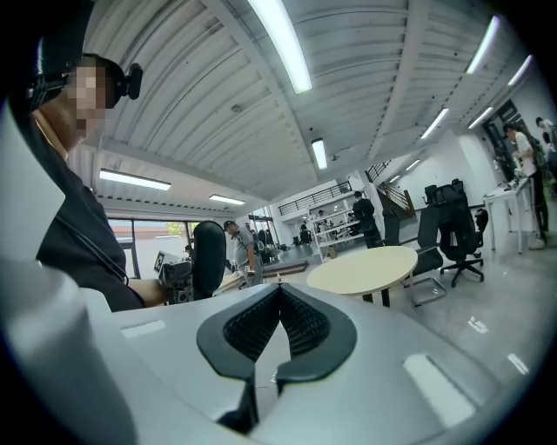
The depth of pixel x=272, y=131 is 2.00 m.
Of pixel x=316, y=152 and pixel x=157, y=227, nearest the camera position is pixel x=316, y=152.
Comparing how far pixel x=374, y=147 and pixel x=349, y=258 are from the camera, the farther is pixel x=374, y=147.
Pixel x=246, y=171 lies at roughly 3.05 m from the camera.
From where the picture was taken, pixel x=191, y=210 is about 3.95 m away.
